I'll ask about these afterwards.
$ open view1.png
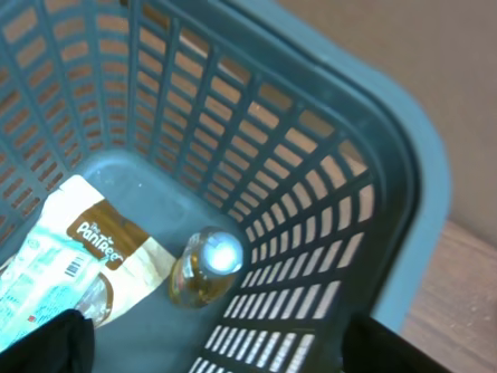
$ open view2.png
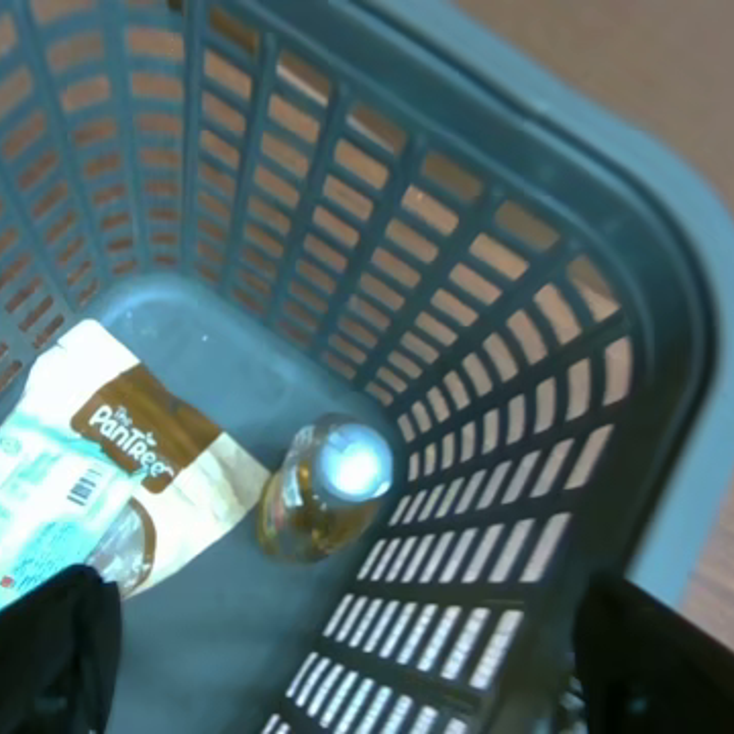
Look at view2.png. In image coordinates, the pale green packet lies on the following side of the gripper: left.
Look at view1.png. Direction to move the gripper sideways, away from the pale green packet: right.
